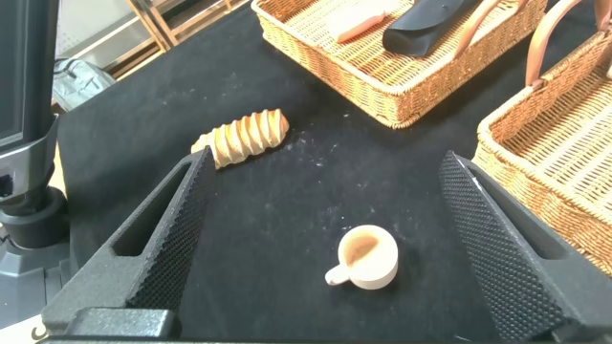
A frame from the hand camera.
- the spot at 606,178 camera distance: 30.8cm
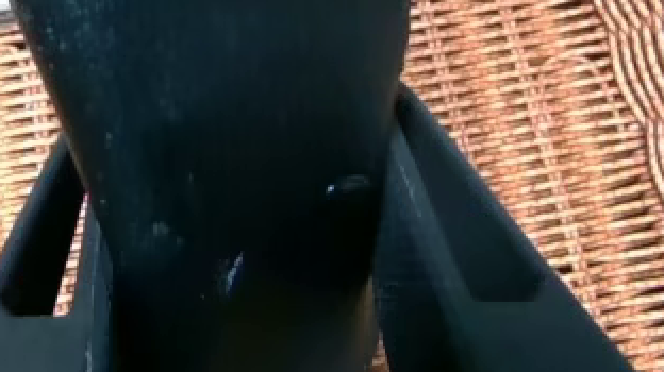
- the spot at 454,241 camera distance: 9.7cm
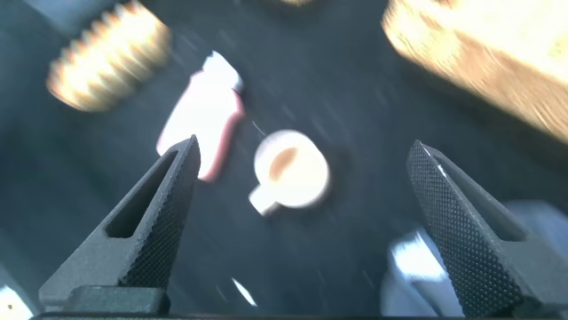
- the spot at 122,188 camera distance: 32.5cm
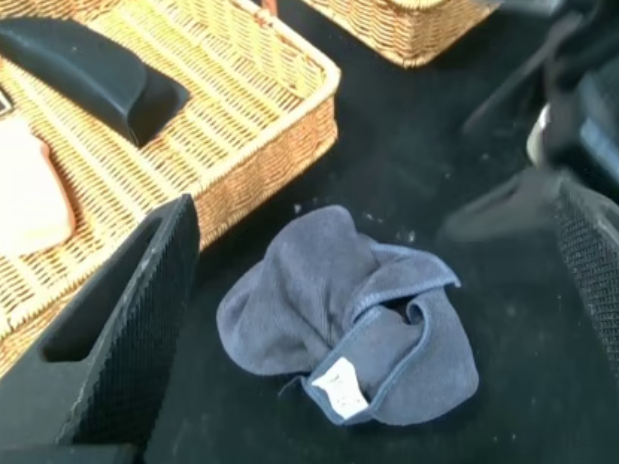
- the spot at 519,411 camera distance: 29.8cm
